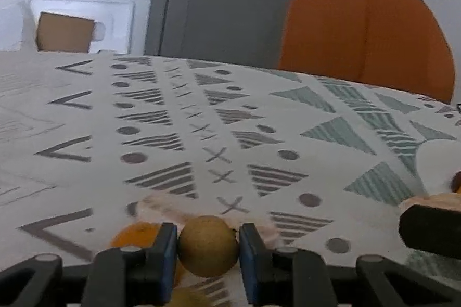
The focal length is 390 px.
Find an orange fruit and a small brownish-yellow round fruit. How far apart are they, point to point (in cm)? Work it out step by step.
Orange fruit: pixel (137, 233), depth ≈ 17.8 cm
Small brownish-yellow round fruit: pixel (207, 247), depth ≈ 13.3 cm
Difference across the image ≈ 3.4 cm
Depth difference = 17.8 - 13.3 = 4.5 cm
Total distance = √(difference across the image² + depth difference²) = √(3.4² + 4.5²) = 5.6 cm
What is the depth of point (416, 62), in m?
0.791
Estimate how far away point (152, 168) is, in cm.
26.9
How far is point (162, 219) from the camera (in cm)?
21.9
